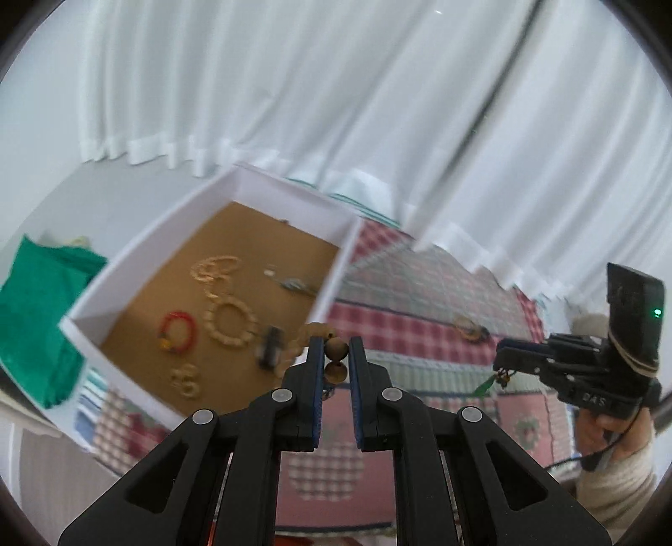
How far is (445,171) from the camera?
0.55m

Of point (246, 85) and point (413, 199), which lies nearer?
point (246, 85)

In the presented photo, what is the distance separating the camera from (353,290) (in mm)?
510

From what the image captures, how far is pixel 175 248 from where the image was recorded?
41.9 centimetres

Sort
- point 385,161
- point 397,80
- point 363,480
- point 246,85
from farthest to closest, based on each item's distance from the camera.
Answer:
1. point 385,161
2. point 246,85
3. point 397,80
4. point 363,480

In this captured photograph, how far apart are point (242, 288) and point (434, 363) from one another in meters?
0.38

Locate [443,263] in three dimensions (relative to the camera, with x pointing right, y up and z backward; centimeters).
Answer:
(29.9, 3.8, -66.4)

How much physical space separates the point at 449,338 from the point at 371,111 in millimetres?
522

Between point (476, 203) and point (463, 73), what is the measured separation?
0.34m

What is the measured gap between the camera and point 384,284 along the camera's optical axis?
0.55 metres

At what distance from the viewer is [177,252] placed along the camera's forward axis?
0.42 metres

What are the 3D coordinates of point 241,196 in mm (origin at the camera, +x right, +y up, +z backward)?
(-213, 187, -552)

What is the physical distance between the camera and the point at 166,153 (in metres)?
0.56

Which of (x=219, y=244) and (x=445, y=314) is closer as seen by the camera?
(x=219, y=244)

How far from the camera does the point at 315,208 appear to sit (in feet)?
1.71

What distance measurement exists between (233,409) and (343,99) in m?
0.62

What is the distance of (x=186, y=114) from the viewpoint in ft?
1.61

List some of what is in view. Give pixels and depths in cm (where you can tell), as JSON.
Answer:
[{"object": "wooden bead bracelet", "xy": [336, 349]}, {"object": "white box", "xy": [126, 261], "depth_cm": 29.1}, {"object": "checked tabletop", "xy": [399, 319], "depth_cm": 49.6}]
